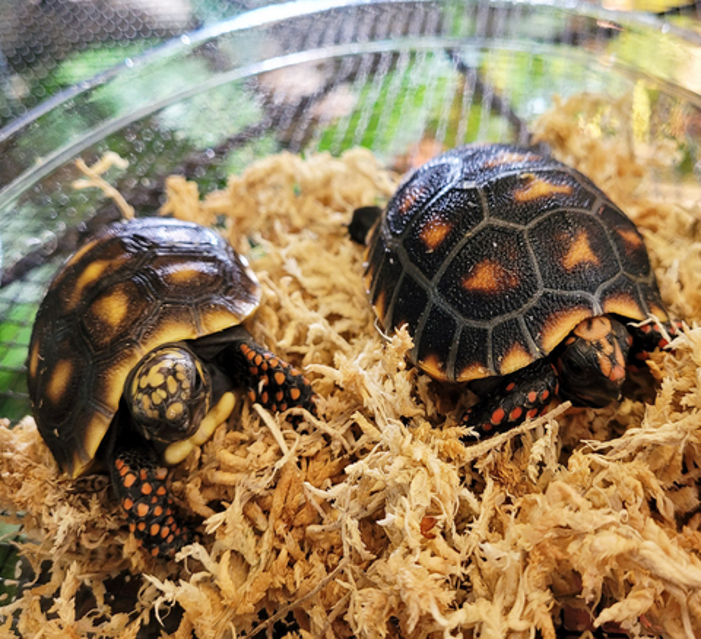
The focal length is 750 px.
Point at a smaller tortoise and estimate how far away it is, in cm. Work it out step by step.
Pixel: (148, 361)
Endpoints: (136, 537), (174, 221)
Apparent size = sqrt((174 - 136)^2 + (537 - 221)^2) = 318 px
Physical size: about 6.8 cm
Depth = focal length * physical size / apparent size = 750 * 6.8 / 318 = 16.0 cm
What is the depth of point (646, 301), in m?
0.15
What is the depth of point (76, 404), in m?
0.15
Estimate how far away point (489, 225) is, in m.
0.16
